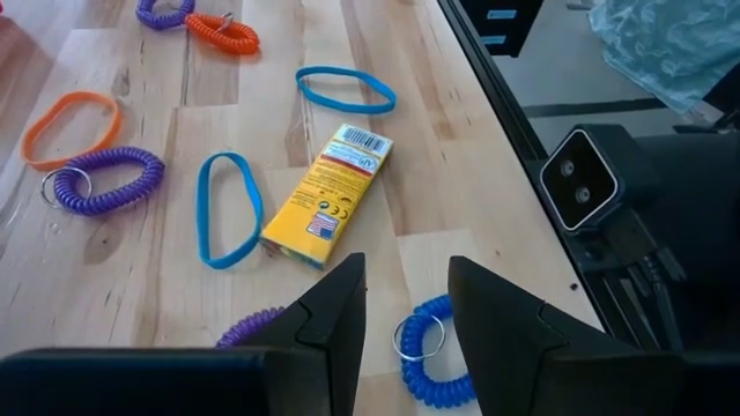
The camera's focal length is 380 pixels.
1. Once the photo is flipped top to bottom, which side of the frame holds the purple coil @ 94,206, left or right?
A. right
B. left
B. left
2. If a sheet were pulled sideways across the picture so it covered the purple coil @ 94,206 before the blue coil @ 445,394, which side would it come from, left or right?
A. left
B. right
A. left
